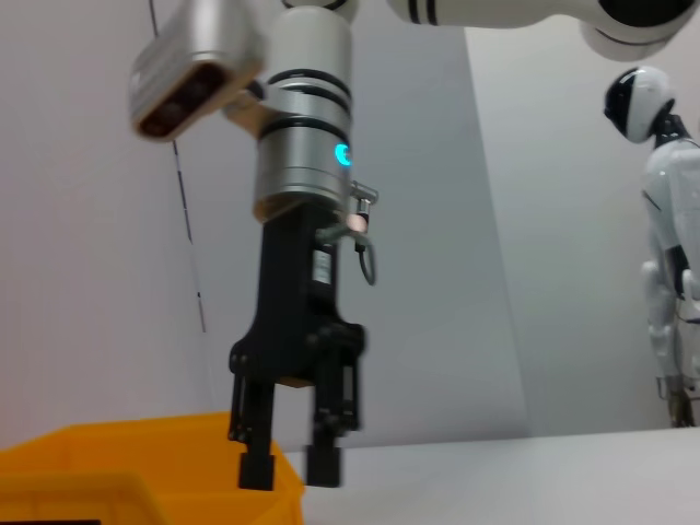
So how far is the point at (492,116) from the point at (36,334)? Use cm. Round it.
Somewhere around 204 cm.

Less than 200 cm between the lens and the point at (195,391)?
Yes.

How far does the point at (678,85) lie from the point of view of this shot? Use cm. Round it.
Maybe 227 cm.

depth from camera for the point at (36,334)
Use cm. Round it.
Around 63 cm.

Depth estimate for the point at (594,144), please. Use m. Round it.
Its depth is about 2.34 m.

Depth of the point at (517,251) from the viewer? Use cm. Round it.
Somewhere near 240 cm.

